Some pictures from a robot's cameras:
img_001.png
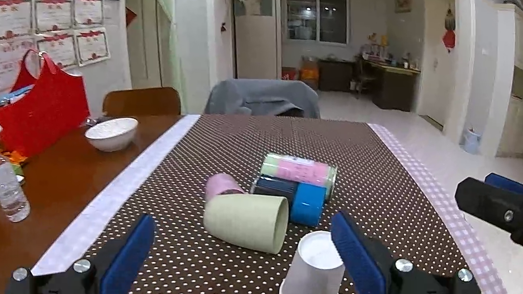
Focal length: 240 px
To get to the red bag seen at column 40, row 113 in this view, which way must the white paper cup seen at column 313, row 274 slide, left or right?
left

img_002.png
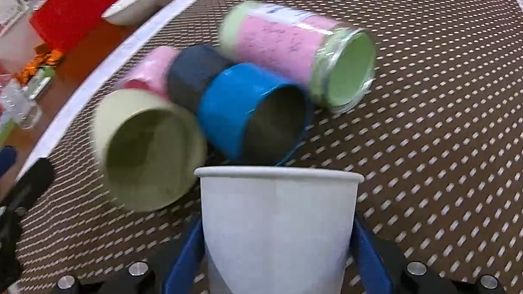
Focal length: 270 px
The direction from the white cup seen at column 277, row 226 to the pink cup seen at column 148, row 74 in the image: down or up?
up

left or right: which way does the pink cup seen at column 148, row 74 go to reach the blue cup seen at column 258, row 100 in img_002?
right

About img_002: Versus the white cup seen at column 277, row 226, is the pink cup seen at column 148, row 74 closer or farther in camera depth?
farther

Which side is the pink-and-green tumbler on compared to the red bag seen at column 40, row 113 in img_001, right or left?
right

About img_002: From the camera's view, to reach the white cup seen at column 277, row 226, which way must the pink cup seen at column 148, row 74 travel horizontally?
right

